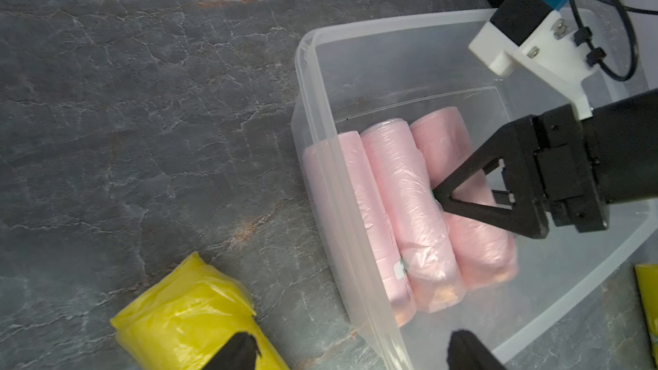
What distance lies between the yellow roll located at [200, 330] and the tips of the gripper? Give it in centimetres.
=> 9.5 centimeters.
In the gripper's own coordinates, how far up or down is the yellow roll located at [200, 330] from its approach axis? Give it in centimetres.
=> Down: 4.2 centimeters.
